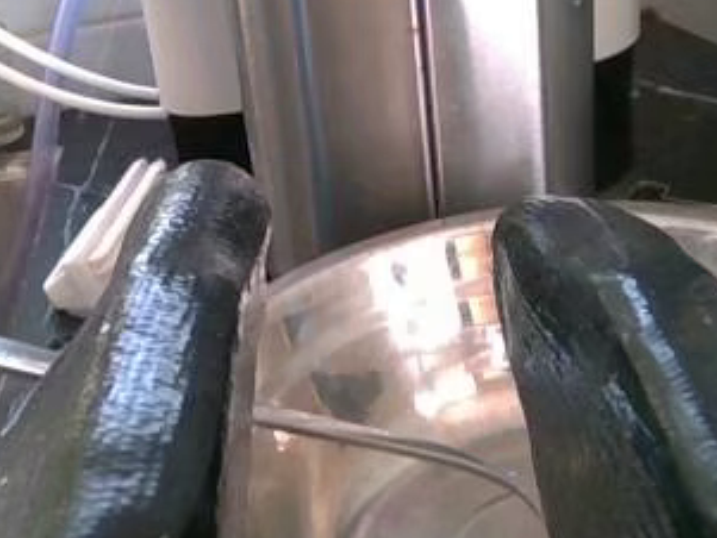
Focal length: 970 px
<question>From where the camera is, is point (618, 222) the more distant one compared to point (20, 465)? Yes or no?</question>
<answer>yes</answer>
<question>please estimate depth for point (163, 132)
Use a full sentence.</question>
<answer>Measured from the camera, point (163, 132) is 45.7 centimetres away.</answer>
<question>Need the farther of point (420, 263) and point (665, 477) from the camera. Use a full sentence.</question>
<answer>Ranking point (420, 263) and point (665, 477) by depth, the farther comes out as point (420, 263).</answer>
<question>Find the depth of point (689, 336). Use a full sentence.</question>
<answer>Point (689, 336) appears at a camera distance of 6.9 centimetres.</answer>
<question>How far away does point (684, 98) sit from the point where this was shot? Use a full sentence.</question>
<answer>Point (684, 98) has a depth from the camera of 43.8 centimetres.</answer>
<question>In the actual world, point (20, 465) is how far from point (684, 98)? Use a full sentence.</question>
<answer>The direct distance between point (20, 465) and point (684, 98) works out to 42.5 centimetres.</answer>
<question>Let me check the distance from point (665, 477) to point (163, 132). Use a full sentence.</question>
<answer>Point (163, 132) lies at a distance from point (665, 477) of about 41.8 centimetres.</answer>
